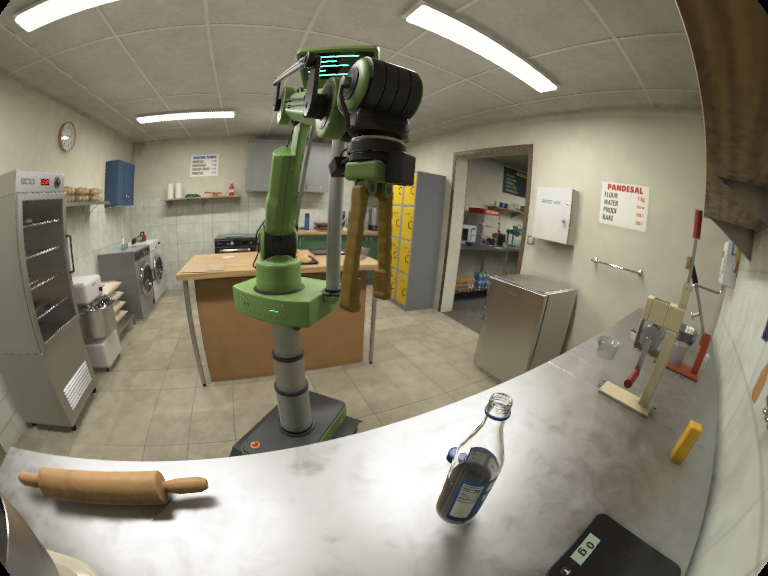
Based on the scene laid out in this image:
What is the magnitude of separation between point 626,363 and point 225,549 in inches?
48.91

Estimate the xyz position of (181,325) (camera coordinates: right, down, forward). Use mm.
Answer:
(-2300, 426, 2644)

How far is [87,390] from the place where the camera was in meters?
1.152

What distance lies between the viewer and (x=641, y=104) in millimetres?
1160

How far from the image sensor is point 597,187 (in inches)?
68.42

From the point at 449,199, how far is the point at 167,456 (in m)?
3.753

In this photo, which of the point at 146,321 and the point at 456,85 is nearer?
the point at 456,85

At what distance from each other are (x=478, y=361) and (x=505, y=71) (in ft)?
7.713

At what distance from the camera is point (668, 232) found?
125.2 cm

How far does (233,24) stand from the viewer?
955mm

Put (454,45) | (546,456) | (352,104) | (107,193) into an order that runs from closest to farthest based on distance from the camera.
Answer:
(352,104)
(546,456)
(454,45)
(107,193)

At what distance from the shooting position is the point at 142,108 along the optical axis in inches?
68.95

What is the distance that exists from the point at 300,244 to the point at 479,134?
285.3 centimetres

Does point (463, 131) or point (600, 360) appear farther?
point (463, 131)

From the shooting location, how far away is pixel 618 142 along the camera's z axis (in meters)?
1.474

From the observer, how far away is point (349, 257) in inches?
12.31

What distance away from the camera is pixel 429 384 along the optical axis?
7.037 ft

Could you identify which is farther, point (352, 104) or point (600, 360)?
point (600, 360)

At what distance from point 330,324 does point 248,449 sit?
1222 mm

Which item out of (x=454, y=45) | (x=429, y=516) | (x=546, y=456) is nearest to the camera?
(x=429, y=516)

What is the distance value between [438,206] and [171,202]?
3.979 m

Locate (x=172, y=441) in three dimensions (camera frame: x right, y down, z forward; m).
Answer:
(-1.263, 0.917, 1.191)

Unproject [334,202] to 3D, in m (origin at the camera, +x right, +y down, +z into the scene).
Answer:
(-0.170, -0.293, 0.934)
